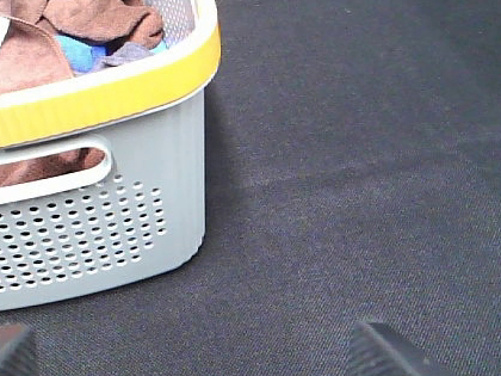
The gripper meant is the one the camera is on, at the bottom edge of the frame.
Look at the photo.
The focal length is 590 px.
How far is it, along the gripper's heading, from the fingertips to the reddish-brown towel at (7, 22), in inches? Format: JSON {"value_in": 15.3}
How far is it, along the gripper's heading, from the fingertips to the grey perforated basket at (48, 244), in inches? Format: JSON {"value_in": 9.4}
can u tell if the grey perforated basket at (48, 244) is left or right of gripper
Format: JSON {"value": "left"}
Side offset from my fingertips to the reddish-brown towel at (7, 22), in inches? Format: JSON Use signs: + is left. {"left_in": 5.4}
